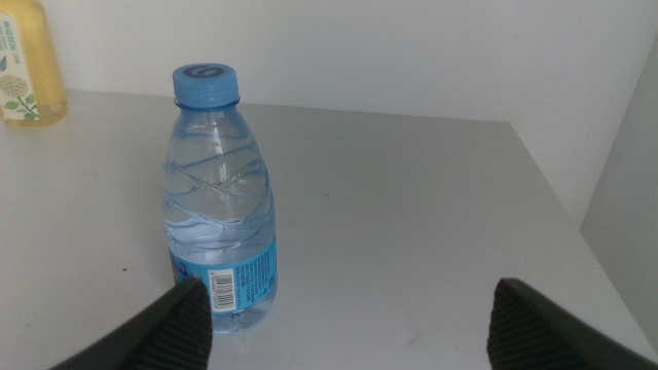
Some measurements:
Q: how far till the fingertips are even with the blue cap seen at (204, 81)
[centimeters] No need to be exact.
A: 12
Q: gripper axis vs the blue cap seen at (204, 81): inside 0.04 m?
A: No
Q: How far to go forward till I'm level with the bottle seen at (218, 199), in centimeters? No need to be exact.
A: 13
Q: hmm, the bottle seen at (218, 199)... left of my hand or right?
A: left
